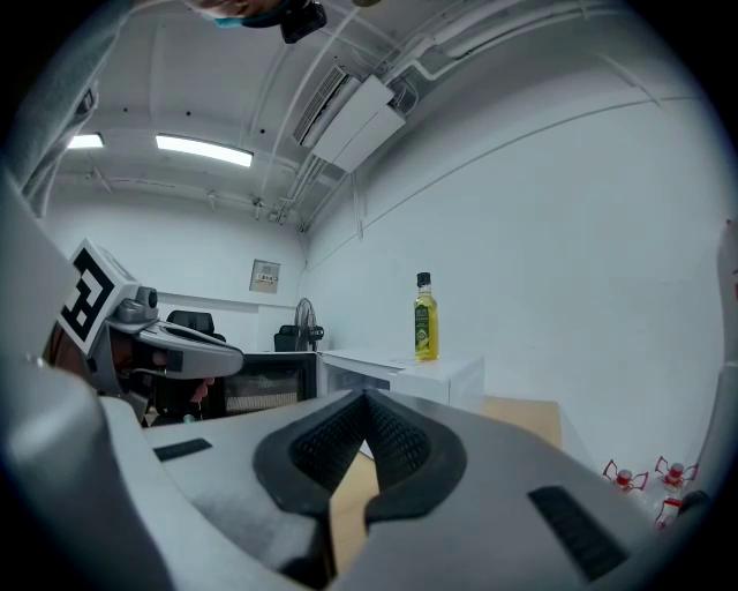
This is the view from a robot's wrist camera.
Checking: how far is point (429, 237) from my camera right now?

~1101 mm

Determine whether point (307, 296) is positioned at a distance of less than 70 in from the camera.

no

